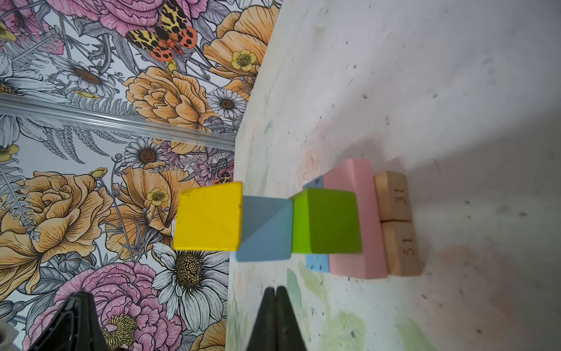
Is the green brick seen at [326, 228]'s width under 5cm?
Yes

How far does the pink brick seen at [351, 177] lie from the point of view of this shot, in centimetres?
10.8cm

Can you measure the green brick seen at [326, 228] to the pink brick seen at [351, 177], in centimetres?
3.4cm

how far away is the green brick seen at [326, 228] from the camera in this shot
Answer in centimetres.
9.2cm

